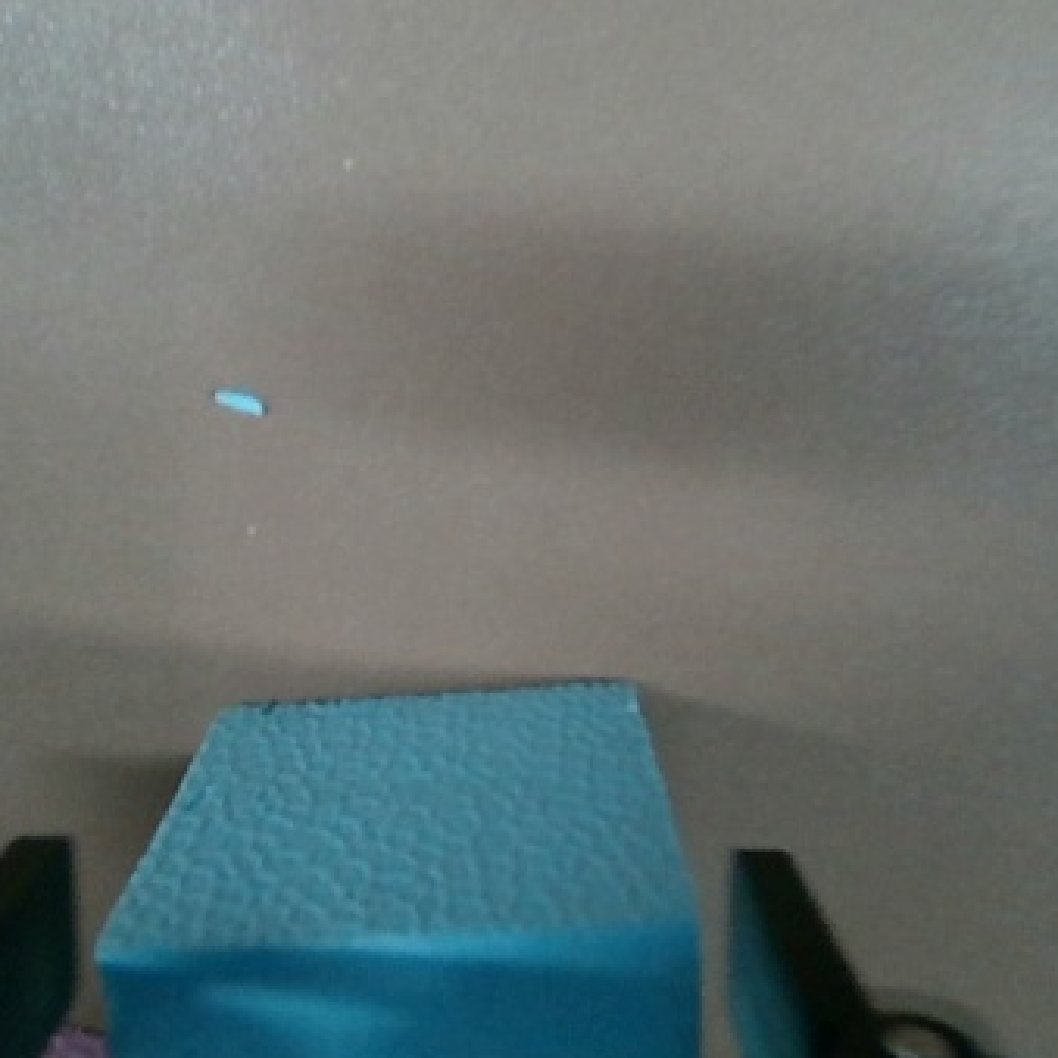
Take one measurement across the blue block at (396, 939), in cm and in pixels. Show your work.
Physical size ≈ 5.9 cm
Edges: (101, 939), (697, 939)
Size in pixels = 697 - 101 = 596 px
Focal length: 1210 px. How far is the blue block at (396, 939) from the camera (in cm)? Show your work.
Depth = focal length · physical size / size in pixels = 1210 · 5.9 / 596 = 12.0 cm
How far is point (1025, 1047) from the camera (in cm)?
18.5
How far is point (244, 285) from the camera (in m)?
0.16
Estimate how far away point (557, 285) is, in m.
0.16
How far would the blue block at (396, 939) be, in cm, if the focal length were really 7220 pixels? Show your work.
Depth = focal length · physical size / size in pixels = 7220 · 5.9 / 596 = 71.5 cm
